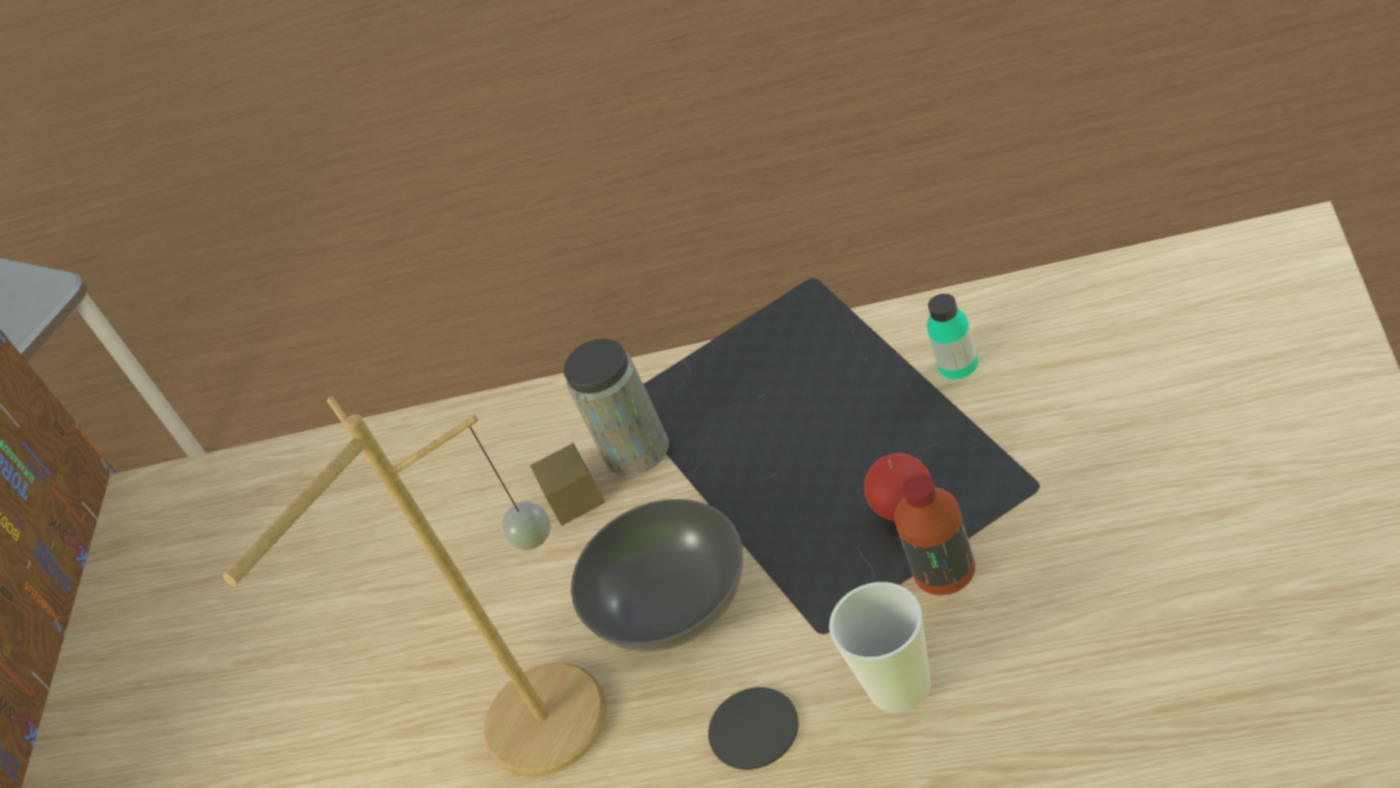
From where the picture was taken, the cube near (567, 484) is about 1.91 metres away.
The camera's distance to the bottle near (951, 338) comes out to 1.88 metres.
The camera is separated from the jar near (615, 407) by 1.88 metres.
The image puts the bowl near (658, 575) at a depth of 1.85 metres.
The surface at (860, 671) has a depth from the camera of 1.61 metres.
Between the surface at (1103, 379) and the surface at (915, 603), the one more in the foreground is the surface at (915, 603).
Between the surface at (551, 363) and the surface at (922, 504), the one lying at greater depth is the surface at (551, 363).
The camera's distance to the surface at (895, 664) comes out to 1.59 metres.
